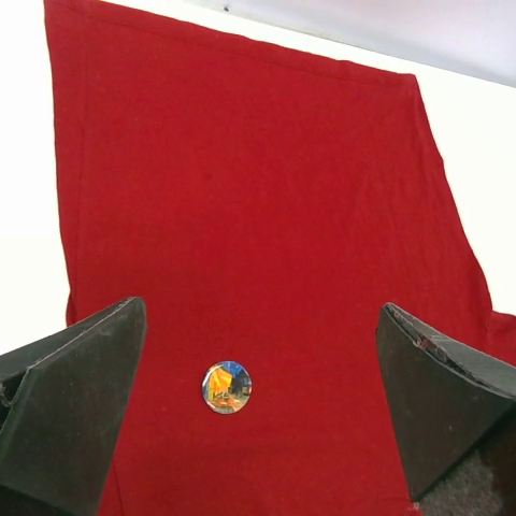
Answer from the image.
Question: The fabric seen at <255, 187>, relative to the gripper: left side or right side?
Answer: left

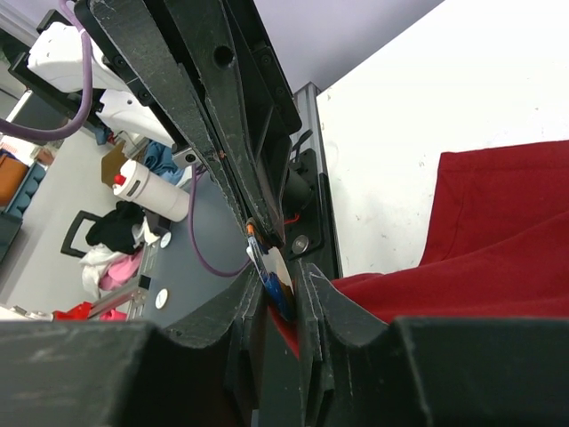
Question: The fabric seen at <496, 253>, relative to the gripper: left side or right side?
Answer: right

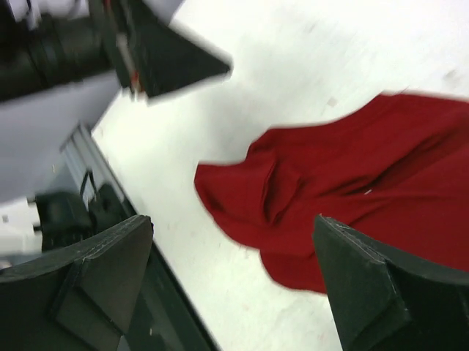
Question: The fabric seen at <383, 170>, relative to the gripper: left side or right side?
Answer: right

